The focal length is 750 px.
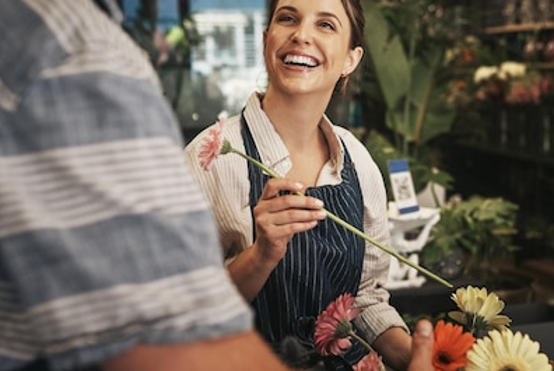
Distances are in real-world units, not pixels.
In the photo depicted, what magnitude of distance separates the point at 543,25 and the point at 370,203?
512 cm

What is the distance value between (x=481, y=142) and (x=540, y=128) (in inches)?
35.7

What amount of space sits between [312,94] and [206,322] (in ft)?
2.64

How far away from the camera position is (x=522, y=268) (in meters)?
2.61

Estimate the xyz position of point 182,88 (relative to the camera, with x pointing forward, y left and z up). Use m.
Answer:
(4.23, 0.53, 0.54)

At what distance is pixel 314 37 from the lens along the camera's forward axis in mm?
1269

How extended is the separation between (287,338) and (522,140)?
4479 mm

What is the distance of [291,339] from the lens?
45.7 inches

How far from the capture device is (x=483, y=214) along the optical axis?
2332mm

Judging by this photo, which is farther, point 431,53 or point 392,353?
point 431,53

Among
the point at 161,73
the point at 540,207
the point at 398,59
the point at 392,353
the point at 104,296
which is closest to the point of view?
the point at 104,296

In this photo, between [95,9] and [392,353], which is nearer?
[95,9]

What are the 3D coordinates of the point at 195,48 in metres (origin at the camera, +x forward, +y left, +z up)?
(4.22, 0.46, 0.77)

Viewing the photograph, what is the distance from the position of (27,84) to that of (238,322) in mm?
235

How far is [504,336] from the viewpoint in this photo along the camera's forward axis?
34.4 inches

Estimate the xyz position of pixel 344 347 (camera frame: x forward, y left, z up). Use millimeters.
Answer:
(1042, -93, -222)

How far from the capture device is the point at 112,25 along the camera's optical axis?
0.61 metres

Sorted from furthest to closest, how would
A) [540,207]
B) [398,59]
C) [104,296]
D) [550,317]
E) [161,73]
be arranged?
[540,207]
[161,73]
[398,59]
[550,317]
[104,296]

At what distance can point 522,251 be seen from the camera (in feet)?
8.82

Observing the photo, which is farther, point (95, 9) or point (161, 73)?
point (161, 73)

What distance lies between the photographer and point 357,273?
134 cm

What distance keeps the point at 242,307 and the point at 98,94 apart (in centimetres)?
19

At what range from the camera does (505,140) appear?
219 inches
